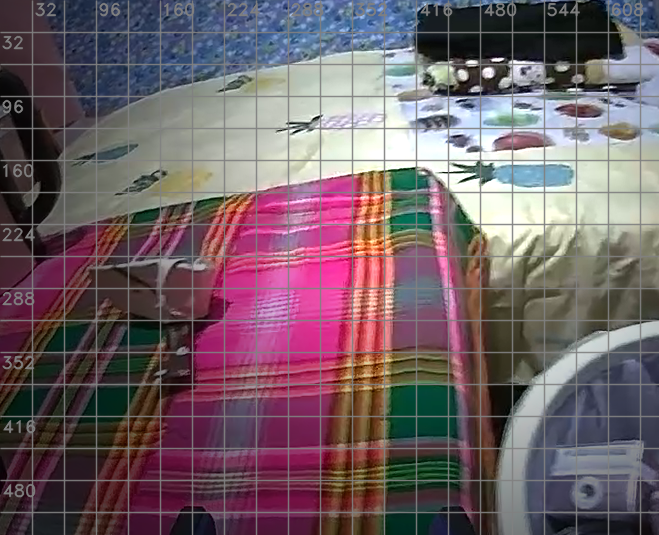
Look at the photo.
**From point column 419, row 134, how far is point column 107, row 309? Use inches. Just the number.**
23.1

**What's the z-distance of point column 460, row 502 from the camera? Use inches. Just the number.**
8.9

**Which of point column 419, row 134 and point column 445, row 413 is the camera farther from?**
point column 419, row 134

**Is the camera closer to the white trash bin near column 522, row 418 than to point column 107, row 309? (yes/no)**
Yes.

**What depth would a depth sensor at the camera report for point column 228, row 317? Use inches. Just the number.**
14.9

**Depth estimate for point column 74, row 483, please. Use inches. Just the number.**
10.7

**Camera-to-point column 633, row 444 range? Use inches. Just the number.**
8.9

